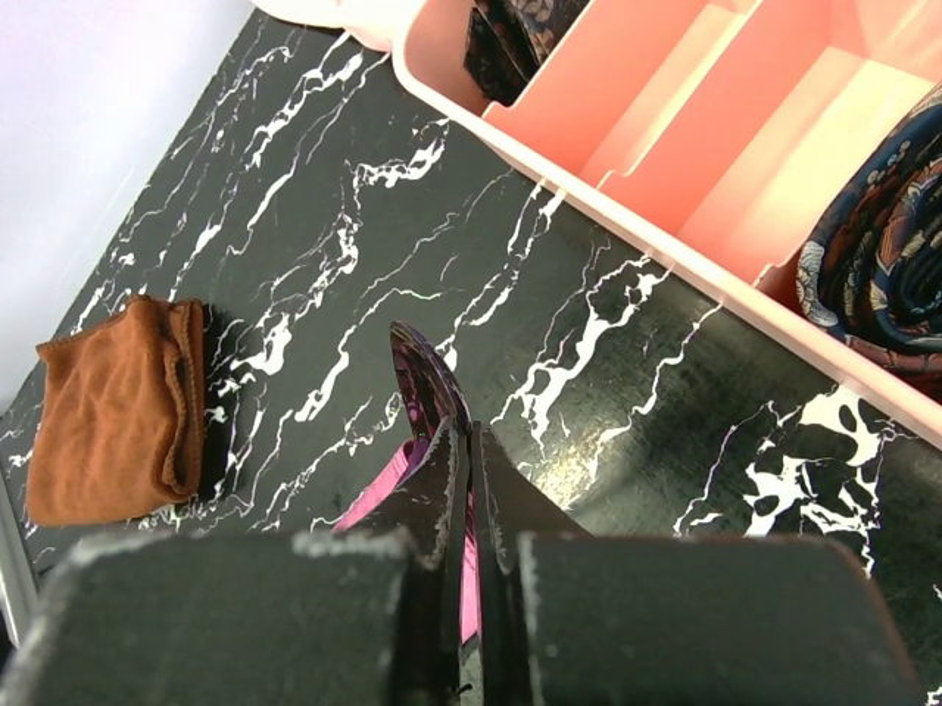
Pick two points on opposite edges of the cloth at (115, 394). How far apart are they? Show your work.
Physical size ≈ 14.3 cm
Endpoints: (115, 315), (115, 519)
Size in pixels = 519 − 315 = 204 px
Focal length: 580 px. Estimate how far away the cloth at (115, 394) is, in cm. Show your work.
Depth = focal length × physical size ÷ size in pixels = 580 × 14.3 ÷ 204 = 40.7 cm
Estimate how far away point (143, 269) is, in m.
0.460
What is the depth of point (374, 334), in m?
0.327
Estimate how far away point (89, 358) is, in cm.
41.9
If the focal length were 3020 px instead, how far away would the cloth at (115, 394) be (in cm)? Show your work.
Depth = focal length × physical size ÷ size in pixels = 3020 × 14.3 ÷ 204 = 211.7 cm
